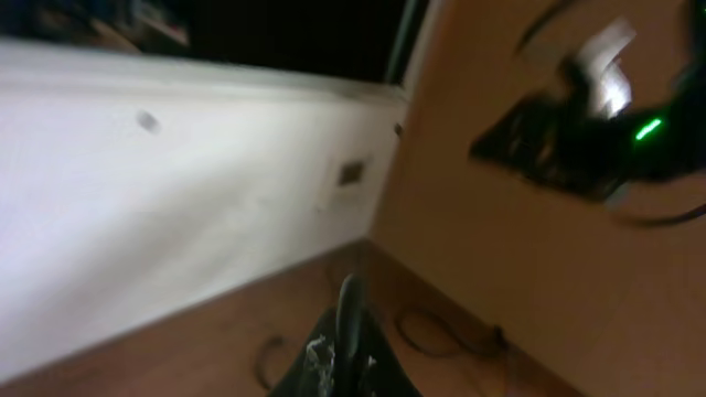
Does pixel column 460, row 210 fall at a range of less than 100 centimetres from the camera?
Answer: Yes.
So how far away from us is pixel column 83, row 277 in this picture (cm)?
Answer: About 44.7 centimetres.
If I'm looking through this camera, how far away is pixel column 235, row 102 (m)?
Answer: About 0.488 metres.
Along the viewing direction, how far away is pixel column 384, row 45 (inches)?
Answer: About 30.3 inches.
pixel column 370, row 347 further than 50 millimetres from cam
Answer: Yes.
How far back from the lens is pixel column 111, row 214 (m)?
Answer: About 0.435 metres.
